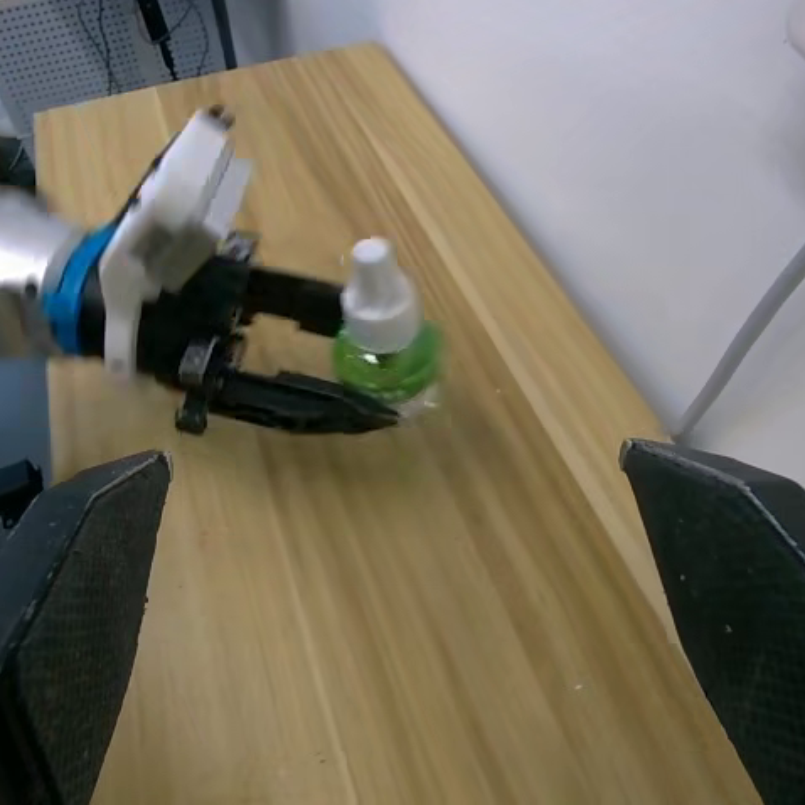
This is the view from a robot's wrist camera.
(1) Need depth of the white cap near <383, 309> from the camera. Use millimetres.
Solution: Around 241 mm.
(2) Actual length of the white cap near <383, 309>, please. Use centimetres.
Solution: 4.5 cm or so.
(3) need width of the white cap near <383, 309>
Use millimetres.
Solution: Somewhere near 28 mm.
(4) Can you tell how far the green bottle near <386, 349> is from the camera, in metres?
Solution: Around 0.251 m.
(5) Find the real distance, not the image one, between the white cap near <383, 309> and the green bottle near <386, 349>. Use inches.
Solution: It's about 0.7 in.
